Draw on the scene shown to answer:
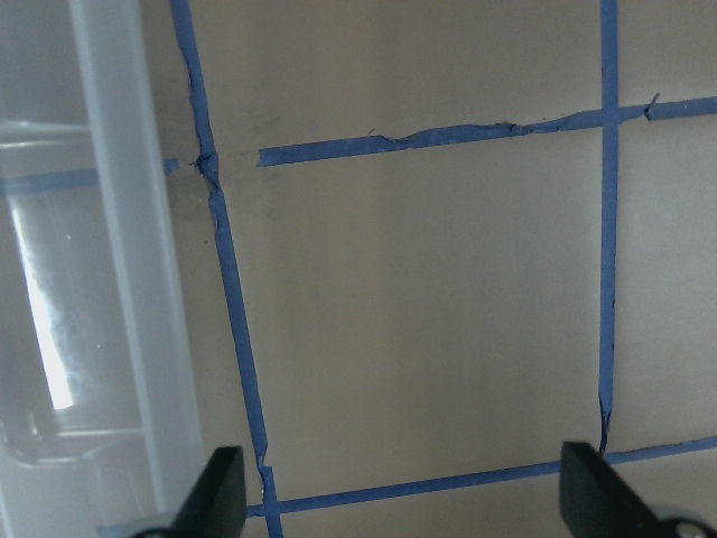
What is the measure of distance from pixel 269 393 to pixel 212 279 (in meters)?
0.09

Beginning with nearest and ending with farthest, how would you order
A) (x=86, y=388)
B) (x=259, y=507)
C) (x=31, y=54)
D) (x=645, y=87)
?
(x=31, y=54) < (x=645, y=87) < (x=86, y=388) < (x=259, y=507)

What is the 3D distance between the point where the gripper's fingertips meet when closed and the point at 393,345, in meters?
0.18

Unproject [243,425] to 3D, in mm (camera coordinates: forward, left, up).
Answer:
(348, 82, -107)

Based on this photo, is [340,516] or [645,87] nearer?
[645,87]

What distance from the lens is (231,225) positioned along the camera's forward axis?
313 millimetres

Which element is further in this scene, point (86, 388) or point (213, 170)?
point (86, 388)

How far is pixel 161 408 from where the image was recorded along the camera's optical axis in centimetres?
34.0

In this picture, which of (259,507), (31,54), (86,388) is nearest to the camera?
(31,54)

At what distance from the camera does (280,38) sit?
0.29 m

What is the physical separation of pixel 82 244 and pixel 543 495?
14.14 inches

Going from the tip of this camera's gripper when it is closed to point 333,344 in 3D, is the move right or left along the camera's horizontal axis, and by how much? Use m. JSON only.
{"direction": "left", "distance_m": 0.032}

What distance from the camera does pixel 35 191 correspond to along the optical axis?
298 millimetres

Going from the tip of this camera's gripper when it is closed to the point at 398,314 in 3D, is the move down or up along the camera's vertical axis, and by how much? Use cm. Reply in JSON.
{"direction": "up", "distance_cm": 2.8}

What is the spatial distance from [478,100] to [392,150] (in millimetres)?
58

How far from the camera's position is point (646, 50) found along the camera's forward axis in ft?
1.00

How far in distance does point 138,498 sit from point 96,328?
126 millimetres

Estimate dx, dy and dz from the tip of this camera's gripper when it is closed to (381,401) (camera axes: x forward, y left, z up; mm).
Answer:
(192, 0, -32)

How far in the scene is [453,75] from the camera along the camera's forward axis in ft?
0.99

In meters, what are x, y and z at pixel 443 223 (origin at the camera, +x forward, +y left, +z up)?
(0.323, -0.048, 0.026)

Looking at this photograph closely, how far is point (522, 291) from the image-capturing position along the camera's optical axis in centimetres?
33.9

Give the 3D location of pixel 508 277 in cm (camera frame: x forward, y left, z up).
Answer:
(33.5, -9.2, -0.8)

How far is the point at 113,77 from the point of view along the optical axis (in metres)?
0.29

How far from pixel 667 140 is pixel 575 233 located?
0.258ft

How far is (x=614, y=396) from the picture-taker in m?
0.36

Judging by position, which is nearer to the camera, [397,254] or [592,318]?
[397,254]

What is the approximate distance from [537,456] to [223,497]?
0.30 metres
